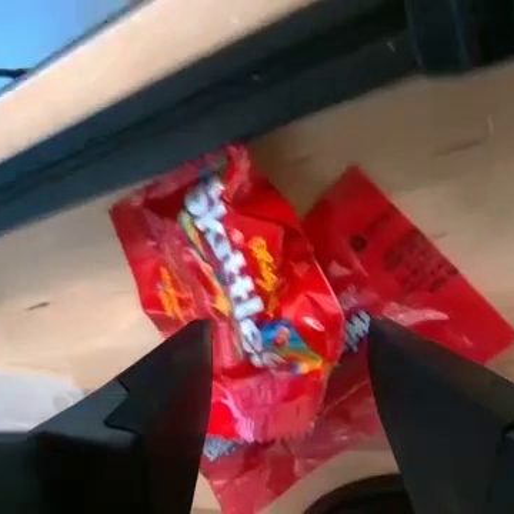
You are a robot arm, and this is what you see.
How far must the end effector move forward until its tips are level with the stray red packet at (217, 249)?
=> 1.8 cm
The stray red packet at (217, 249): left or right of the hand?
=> Left
